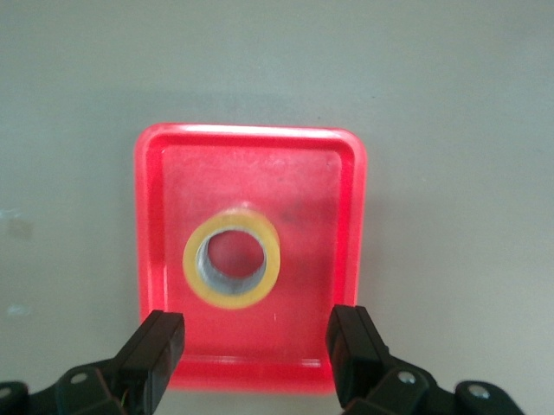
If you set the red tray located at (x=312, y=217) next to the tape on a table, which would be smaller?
the tape
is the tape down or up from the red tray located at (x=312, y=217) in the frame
down
